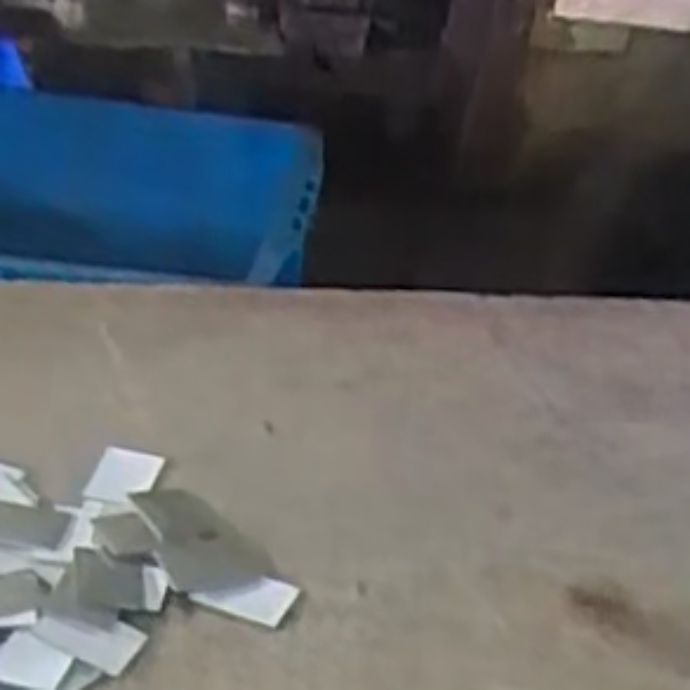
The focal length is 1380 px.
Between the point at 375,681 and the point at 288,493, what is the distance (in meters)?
0.149

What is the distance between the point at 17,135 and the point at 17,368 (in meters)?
0.451

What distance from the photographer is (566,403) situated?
2.882ft

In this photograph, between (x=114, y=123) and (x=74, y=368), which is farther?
(x=114, y=123)

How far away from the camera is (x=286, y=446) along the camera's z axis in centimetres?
80.3

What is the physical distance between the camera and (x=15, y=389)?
0.816 metres

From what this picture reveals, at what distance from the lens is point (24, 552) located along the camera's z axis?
26.92 inches

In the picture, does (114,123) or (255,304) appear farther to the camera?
(114,123)

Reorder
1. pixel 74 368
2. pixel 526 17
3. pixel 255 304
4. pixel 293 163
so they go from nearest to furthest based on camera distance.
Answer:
pixel 74 368 → pixel 255 304 → pixel 293 163 → pixel 526 17

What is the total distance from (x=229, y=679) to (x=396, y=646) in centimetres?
8.8

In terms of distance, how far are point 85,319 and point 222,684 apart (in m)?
0.333

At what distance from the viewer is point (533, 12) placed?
1.373 metres

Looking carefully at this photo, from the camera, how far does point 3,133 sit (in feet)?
4.046

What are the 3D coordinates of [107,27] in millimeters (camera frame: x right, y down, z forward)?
(-236, -313, 1384)

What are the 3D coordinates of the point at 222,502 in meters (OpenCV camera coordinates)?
(-0.067, 0.086, 0.747)

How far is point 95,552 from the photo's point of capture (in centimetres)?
68.5

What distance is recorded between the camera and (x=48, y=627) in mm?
633

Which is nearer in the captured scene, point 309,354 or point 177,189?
point 309,354

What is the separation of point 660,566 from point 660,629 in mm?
53

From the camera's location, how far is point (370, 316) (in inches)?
36.80

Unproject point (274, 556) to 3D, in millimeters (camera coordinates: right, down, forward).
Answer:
(-36, 110, 707)

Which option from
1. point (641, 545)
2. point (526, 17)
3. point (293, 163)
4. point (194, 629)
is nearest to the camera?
point (194, 629)

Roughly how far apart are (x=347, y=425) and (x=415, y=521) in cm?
10.0
